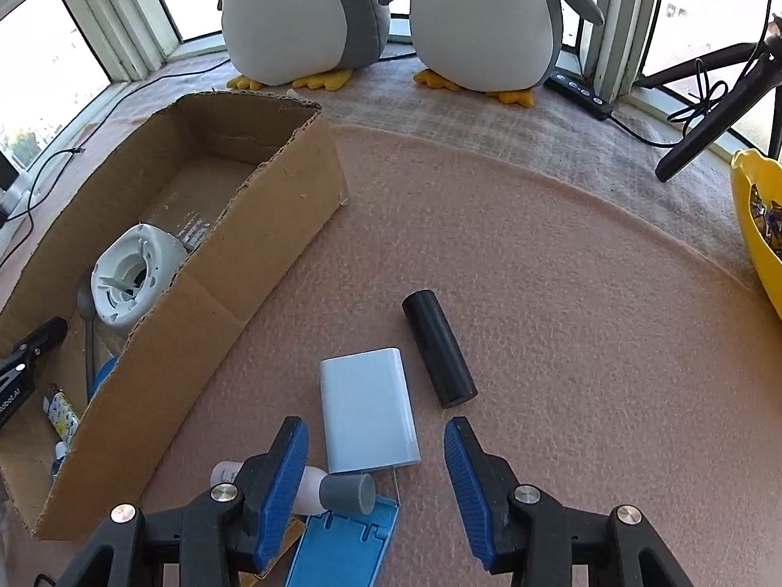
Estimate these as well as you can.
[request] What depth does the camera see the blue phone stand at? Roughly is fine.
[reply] Approximately 0.13 metres.
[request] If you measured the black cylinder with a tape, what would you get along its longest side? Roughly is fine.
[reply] Approximately 0.05 metres.
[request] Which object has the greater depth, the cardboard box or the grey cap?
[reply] The cardboard box.
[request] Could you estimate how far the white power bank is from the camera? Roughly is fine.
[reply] Approximately 0.13 metres.
